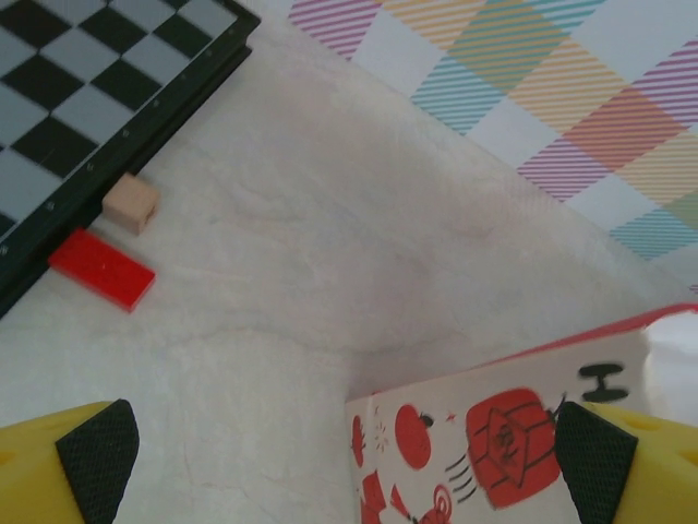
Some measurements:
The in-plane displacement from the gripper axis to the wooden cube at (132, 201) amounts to 158 mm to the left and 26 mm down.
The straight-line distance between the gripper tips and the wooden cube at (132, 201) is 288 mm.
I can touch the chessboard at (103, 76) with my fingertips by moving 190 mm to the left, 58 mm up and 298 mm forward.
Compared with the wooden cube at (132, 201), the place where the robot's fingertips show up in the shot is lower.
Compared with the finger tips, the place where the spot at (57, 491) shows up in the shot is lower.
